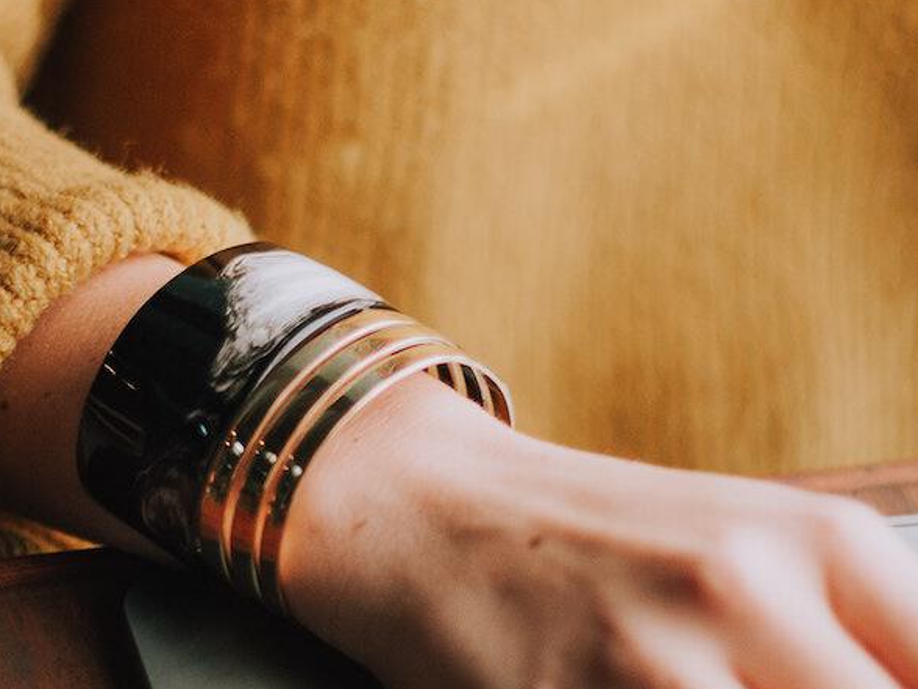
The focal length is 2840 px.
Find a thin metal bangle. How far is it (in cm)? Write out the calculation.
Position in the image: (291, 435)
Endpoints: (220, 550), (394, 332)
Size in pixels = √((394 - 220)² + (550 - 332)²) = 279 px
Real size ≈ 5.5 cm
Depth = focal length · real size / size in pixels = 2840 · 5.5 / 279 = 56.0 cm
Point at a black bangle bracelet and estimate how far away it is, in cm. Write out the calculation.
Position in the image: (194, 380)
Endpoints: (100, 503), (291, 253)
Size in pixels = √((291 - 100)² + (503 - 253)²) = 315 px
Real size ≈ 6.4 cm
Depth = focal length · real size / size in pixels = 2840 · 6.4 / 315 = 57.7 cm
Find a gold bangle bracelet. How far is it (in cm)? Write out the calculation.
Position in the image: (306, 427)
Endpoints: (197, 547), (422, 325)
Size in pixels = √((422 - 197)² + (547 - 325)²) = 316 px
Real size ≈ 6.2 cm
Depth = focal length · real size / size in pixels = 2840 · 6.2 / 316 = 55.7 cm
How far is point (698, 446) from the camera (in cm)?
90.3
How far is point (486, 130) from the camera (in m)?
0.813
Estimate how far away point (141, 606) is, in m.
0.558
